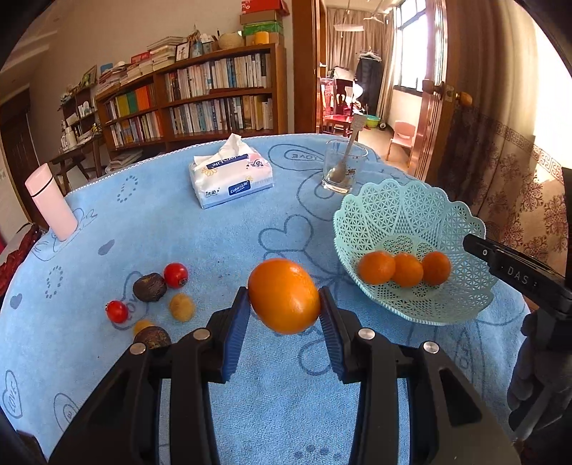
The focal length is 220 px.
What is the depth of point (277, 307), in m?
0.10
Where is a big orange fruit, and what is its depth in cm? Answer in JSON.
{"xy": [282, 293], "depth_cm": 10.1}
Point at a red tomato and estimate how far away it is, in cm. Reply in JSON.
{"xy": [175, 275], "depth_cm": 21.9}
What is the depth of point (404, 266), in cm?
20.8
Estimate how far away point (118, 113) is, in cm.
125.0
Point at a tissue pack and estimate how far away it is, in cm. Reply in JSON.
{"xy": [237, 171], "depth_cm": 32.6}
